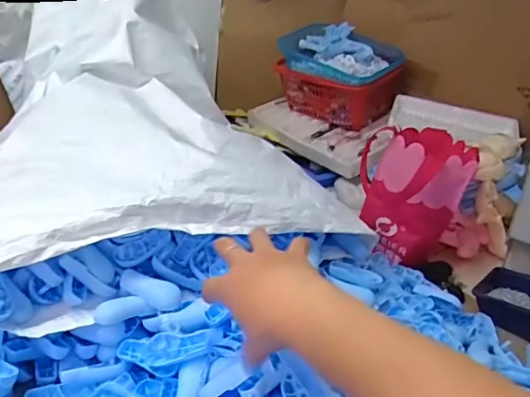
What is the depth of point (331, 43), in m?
1.139
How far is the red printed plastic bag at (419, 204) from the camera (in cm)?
80.8
